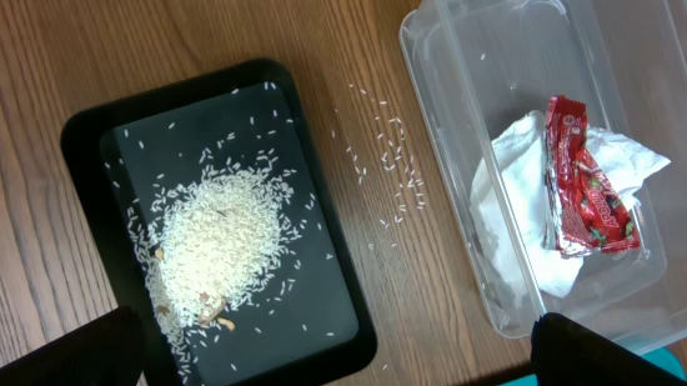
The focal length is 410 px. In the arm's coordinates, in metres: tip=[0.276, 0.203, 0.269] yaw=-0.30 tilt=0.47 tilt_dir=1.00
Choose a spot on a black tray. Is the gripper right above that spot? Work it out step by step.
Black tray: at (287, 359)
Where the gripper would land: (299, 221)
Offset right in the image ≈ -0.009 m
Offset up in the image ≈ -0.126 m
Image right, in the arm's axes = (cos(yaw), sin(yaw)) = (cos(-0.30), sin(-0.30)) = (0.955, -0.296)
Image up, in the arm's axes = (-sin(yaw), cos(yaw)) = (0.296, 0.955)
Move = offset right × image right + offset up × image up = -0.009 × (0.955, -0.296) + (-0.126) × (0.296, 0.955) = (-0.046, -0.118) m
Goal = tip + move = (0.276, 0.203) + (-0.046, -0.118) = (0.230, 0.085) m
Length of the move = √((-0.046)² + (-0.118)²) = 0.127 m
Lined up (within 0.02 m)? 0.127 ≥ 0.02, so no
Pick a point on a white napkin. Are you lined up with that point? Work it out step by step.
White napkin: at (630, 161)
Where the gripper would land: (299, 221)
Offset right in the image ≈ 0.279 m
Offset up in the image ≈ 0.057 m
Image right, in the arm's axes = (cos(yaw), sin(yaw)) = (cos(-0.30), sin(-0.30)) = (0.955, -0.296)
Image up, in the arm's axes = (-sin(yaw), cos(yaw)) = (0.296, 0.955)
Move = offset right × image right + offset up × image up = 0.279 × (0.955, -0.296) + 0.057 × (0.296, 0.955) = (0.283, -0.028) m
Goal = tip + move = (0.276, 0.203) + (0.283, -0.028) = (0.559, 0.175) m
Length of the move = √(0.283² + (-0.028)²) = 0.284 m
Lined up (within 0.02 m)? 0.284 ≥ 0.02, so no
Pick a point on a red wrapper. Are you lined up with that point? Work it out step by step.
Red wrapper: at (591, 224)
Where the gripper would land: (299, 221)
Offset right in the image ≈ 0.237 m
Offset up in the image ≈ 0.004 m
Image right, in the arm's axes = (cos(yaw), sin(yaw)) = (cos(-0.30), sin(-0.30)) = (0.955, -0.296)
Image up, in the arm's axes = (-sin(yaw), cos(yaw)) = (0.296, 0.955)
Move = offset right × image right + offset up × image up = 0.237 × (0.955, -0.296) + 0.004 × (0.296, 0.955) = (0.228, -0.066) m
Goal = tip + move = (0.276, 0.203) + (0.228, -0.066) = (0.504, 0.137) m
Length of the move = √(0.228² + (-0.066)²) = 0.237 m
Lined up (within 0.02 m)? 0.237 ≥ 0.02, so no
